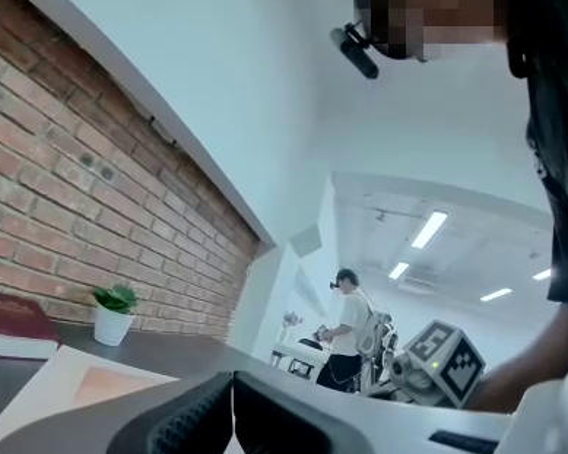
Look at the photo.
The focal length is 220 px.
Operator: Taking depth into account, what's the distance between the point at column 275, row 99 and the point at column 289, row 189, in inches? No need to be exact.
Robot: About 23 inches.
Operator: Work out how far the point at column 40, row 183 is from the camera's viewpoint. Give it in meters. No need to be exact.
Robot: About 0.33 meters.
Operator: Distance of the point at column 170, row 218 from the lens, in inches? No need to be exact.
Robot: About 30 inches.
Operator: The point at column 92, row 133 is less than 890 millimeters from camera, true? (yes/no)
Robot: Yes.
